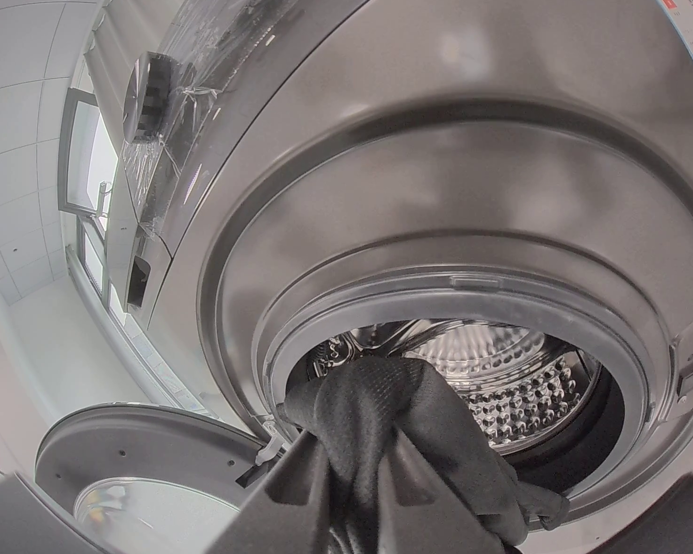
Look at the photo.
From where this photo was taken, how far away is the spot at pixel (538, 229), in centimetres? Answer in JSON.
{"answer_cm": 8.2}
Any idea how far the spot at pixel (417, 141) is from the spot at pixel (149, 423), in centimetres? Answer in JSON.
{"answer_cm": 33.4}
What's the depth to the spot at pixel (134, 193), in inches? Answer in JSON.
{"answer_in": 5.8}
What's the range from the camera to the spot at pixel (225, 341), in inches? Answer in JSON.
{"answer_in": 7.9}
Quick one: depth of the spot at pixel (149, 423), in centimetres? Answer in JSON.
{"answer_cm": 19.2}
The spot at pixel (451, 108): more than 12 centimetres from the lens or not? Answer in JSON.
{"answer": false}
